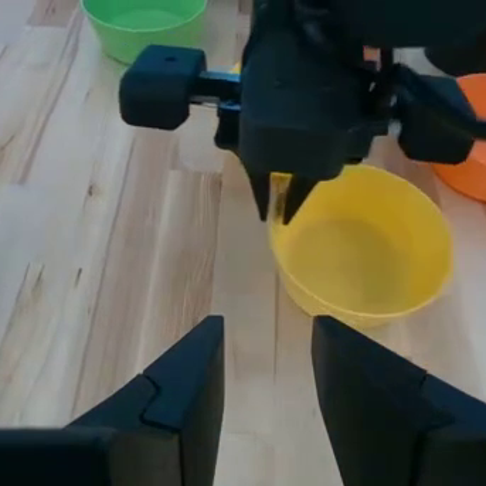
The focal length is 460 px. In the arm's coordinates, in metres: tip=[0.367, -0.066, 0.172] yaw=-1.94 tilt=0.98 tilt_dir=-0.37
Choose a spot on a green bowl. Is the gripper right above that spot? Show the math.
Green bowl: at (123, 30)
Going straight down, the gripper lands at: (247, 484)
Gap right in the picture: about -0.105 m
Gap up in the picture: about 0.357 m
Picture right, in the arm's axes = (cos(yaw), sin(yaw)) = (cos(-1.94), sin(-1.94)) = (-0.361, -0.933)
Picture up, in the arm's axes = (-sin(yaw), cos(yaw)) = (0.933, -0.361)
Move = gap right * picture right + gap up * picture up = -0.105 * (-0.361, -0.933) + 0.357 * (0.933, -0.361) = (0.371, -0.031) m
New position = tip + move = (0.367, -0.066) + (0.371, -0.031) = (0.738, -0.097) m
Distance to move = sqrt(0.371^2 + (-0.031)^2) = 0.372 m
Lined up (within 0.02 m)? 0.372 >= 0.02, so no
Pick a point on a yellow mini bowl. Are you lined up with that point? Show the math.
Yellow mini bowl: at (363, 248)
Going straight down, the gripper lands at: (247, 484)
Gap right in the picture: about 0.090 m
Gap up in the picture: about 0.159 m
Picture right, in the arm's axes = (cos(yaw), sin(yaw)) = (cos(-1.94), sin(-1.94)) = (-0.361, -0.933)
Picture up, in the arm's axes = (-sin(yaw), cos(yaw)) = (0.933, -0.361)
Move = gap right * picture right + gap up * picture up = 0.090 * (-0.361, -0.933) + 0.159 * (0.933, -0.361) = (0.116, -0.141) m
New position = tip + move = (0.367, -0.066) + (0.116, -0.141) = (0.483, -0.207) m
Distance to move = sqrt(0.116^2 + (-0.141)^2) = 0.183 m
Lined up (within 0.02 m)? 0.183 >= 0.02, so no
